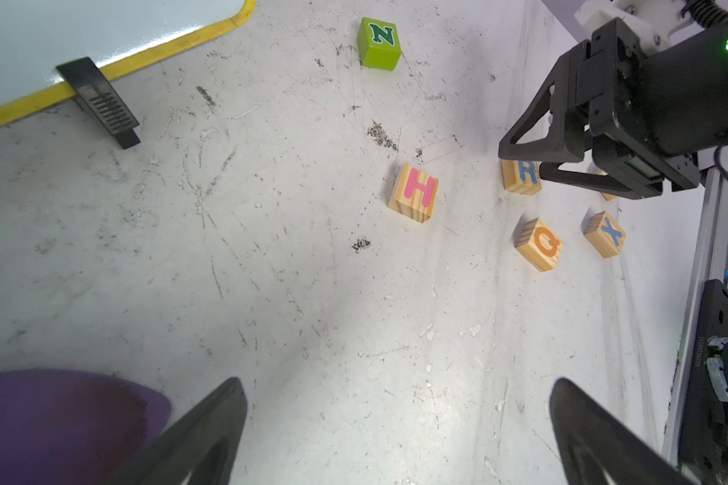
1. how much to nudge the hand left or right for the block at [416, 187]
Right: 1.0 cm
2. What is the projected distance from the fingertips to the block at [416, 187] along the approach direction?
About 14.1 cm
